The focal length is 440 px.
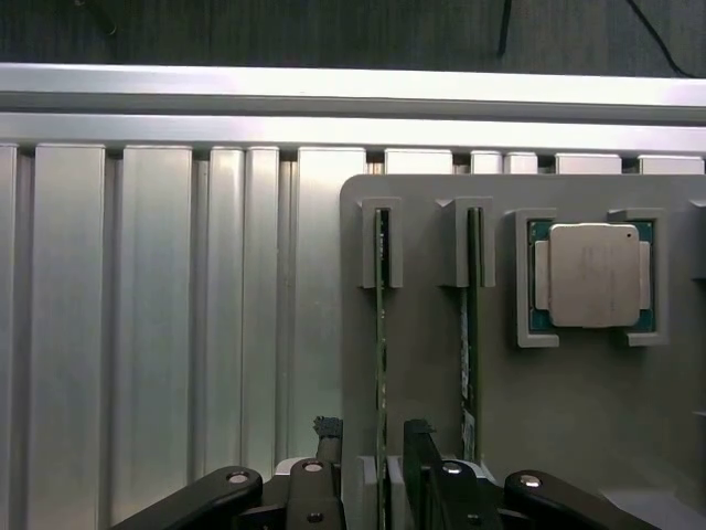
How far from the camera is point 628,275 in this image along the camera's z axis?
178 mm

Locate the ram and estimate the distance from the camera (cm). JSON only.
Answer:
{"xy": [381, 331], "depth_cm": 17.2}

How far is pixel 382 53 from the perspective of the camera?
1.042 m

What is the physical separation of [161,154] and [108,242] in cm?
4.7

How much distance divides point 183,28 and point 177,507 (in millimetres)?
1191

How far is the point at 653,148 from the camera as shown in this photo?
0.202 m

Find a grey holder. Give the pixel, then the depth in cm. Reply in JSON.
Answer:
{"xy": [431, 364], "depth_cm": 18.9}

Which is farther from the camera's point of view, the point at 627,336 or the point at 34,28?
the point at 34,28

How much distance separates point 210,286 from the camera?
0.643 ft

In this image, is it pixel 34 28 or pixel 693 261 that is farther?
pixel 34 28

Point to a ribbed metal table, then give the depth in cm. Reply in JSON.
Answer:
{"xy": [153, 331], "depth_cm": 19.5}

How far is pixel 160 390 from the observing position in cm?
19.4

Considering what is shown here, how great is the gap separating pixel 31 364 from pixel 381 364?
0.515 ft

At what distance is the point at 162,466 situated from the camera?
0.193 metres

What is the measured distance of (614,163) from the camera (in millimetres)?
201

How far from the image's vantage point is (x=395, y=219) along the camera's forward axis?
0.553ft

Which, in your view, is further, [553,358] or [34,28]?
[34,28]

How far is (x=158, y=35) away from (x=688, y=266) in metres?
1.176

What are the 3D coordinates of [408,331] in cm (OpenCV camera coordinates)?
(2.5, 2.7, 18.9)

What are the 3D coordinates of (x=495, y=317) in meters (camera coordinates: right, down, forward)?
(0.063, 0.021, 0.189)
